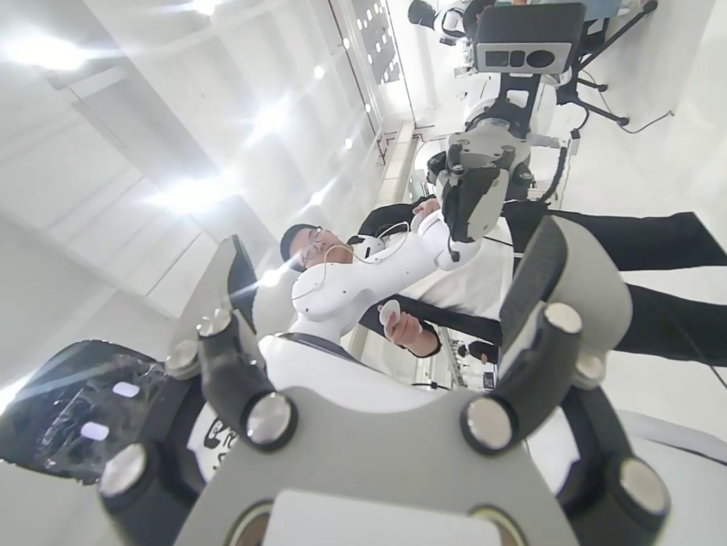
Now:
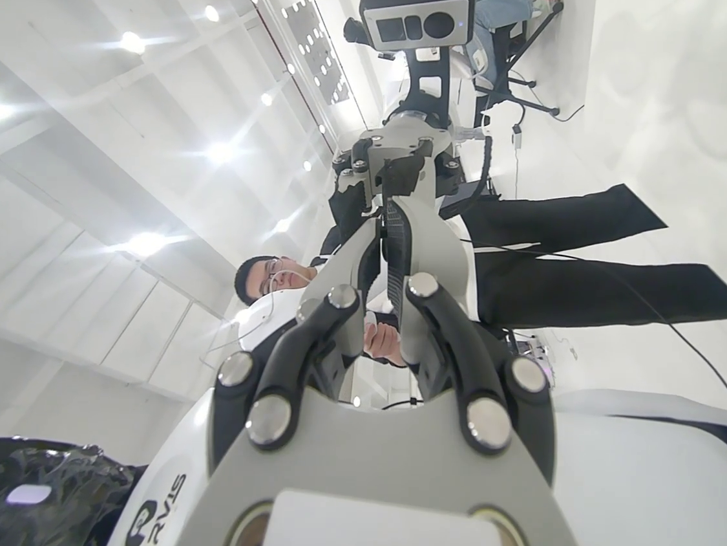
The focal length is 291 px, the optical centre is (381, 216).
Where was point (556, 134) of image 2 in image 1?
[619, 146]
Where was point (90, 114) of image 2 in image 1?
[160, 69]
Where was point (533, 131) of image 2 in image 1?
[594, 138]
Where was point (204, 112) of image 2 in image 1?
[260, 79]
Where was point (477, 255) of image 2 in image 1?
[516, 260]
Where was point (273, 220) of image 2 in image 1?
[309, 192]
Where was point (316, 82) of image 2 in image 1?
[369, 59]
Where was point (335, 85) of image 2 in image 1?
[387, 64]
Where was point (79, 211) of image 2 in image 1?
[143, 158]
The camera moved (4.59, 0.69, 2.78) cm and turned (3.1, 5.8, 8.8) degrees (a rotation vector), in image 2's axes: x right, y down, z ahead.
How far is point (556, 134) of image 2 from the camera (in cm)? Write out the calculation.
Match in image 1: (619, 146)
Lens distortion: small
Without the rotation = (619, 146) rotated by (-3.1, -5.8, -8.8) degrees = (560, 136)
Shift in x = 560 − 556 = 4 px, too small to triangulate
Depth ≈ 226.0 cm
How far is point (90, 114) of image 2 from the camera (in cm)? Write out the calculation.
Match in image 1: (160, 69)
Lens distortion: small
Without the rotation = (160, 69) rotated by (-3.1, -5.8, -8.8) degrees = (95, 116)
Shift in x = 95 − 90 = 5 px, too small to triangulate
Depth ≈ 348.4 cm
